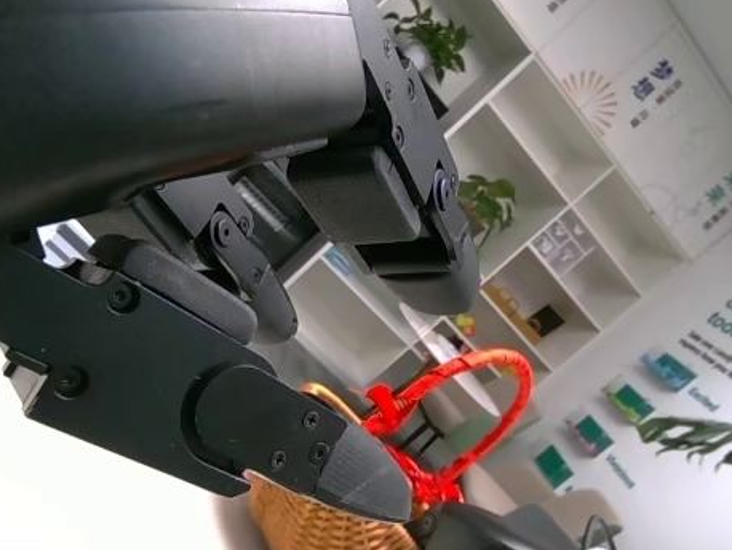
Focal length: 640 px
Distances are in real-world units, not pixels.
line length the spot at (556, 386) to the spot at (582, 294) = 0.61 m
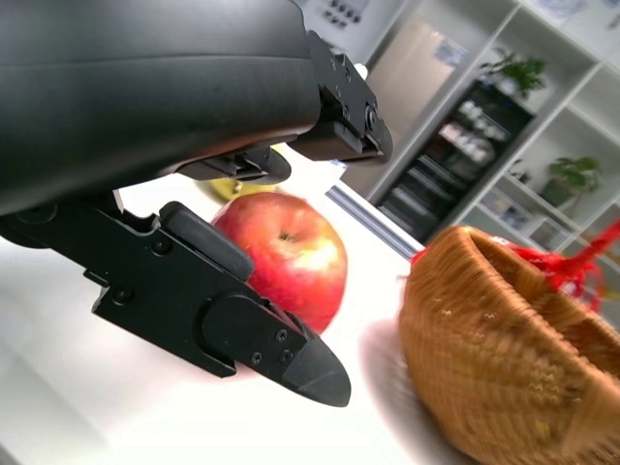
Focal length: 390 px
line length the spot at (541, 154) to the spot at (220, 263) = 3.73 m
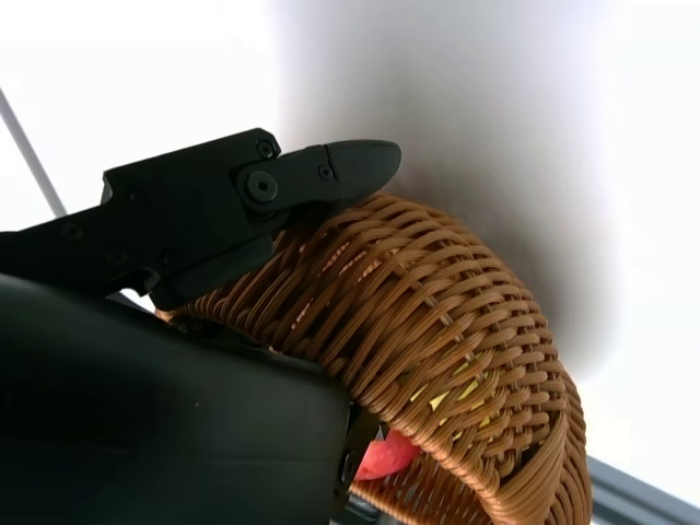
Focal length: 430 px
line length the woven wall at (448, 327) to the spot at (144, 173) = 0.08 m
